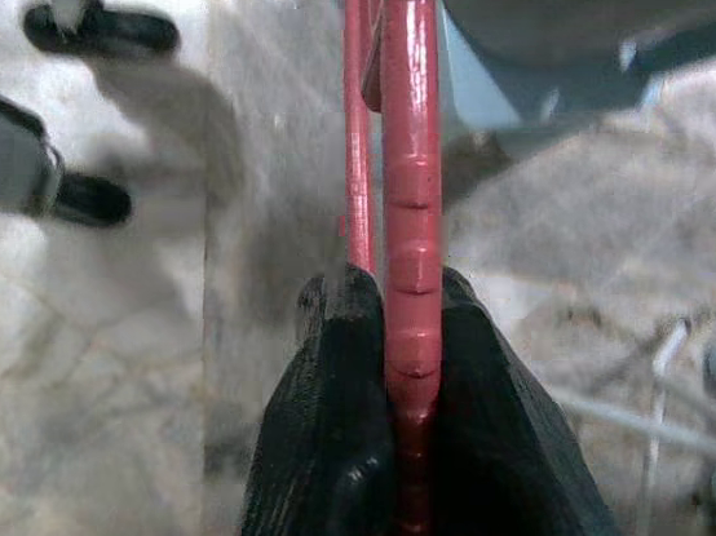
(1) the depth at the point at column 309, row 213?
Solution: 75.4 centimeters
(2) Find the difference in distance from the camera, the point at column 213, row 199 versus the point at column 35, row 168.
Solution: 32.1 centimeters
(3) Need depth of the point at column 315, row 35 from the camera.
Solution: 73.4 centimeters
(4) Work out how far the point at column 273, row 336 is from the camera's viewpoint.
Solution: 75.7 centimeters
